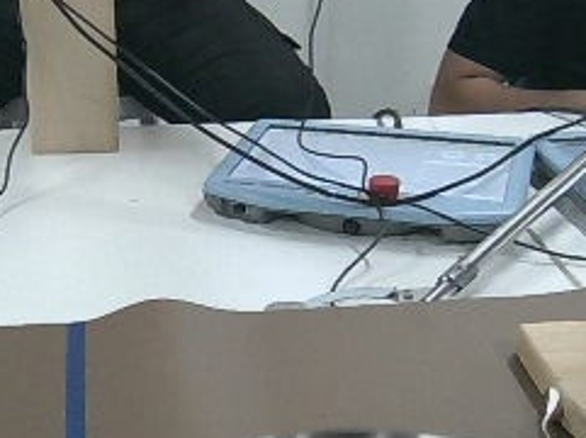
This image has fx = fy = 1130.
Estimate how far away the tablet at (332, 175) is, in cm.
107.5
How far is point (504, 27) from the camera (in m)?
1.540
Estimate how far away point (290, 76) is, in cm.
141.9
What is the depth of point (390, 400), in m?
0.572
